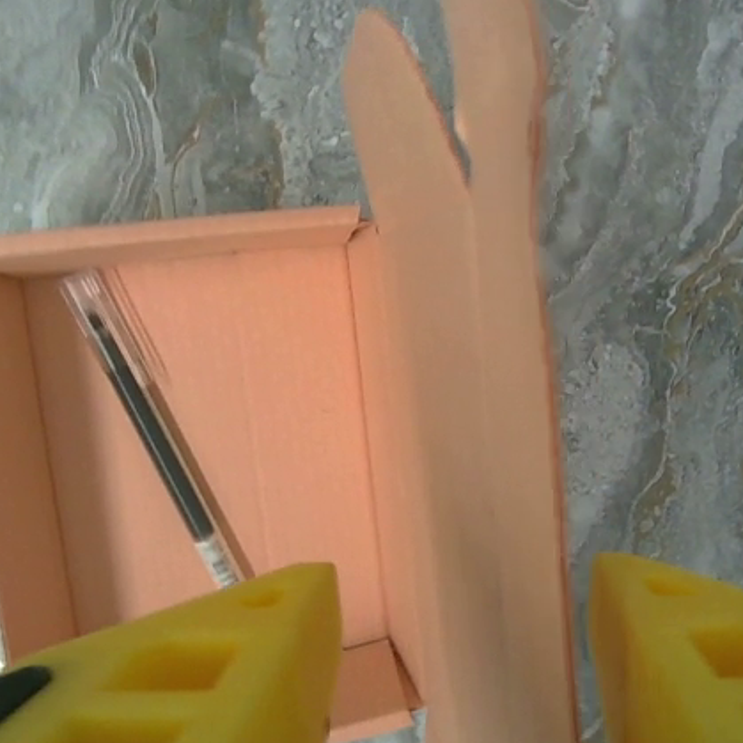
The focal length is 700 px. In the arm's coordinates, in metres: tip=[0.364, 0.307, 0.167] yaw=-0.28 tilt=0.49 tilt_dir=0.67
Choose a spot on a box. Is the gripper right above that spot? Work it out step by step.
Box: at (357, 383)
Going straight down, the gripper lands at: (332, 415)
Gap right in the image ≈ 0.009 m
Gap up in the image ≈ 0.010 m
Image right, in the arm's axes = (cos(yaw), sin(yaw)) = (cos(-0.28), sin(-0.28)) = (0.961, -0.276)
Image up, in the arm's axes = (-sin(yaw), cos(yaw)) = (0.276, 0.961)
Move = gap right × image right + gap up × image up = 0.009 × (0.961, -0.276) + 0.010 × (0.276, 0.961) = (0.011, 0.007) m
New position = tip + move = (0.364, 0.307) + (0.011, 0.007) = (0.375, 0.314) m
Length of the move = √(0.011² + 0.007²) = 0.013 m
Lined up (within 0.02 m)? 0.013 < 0.02, so yes
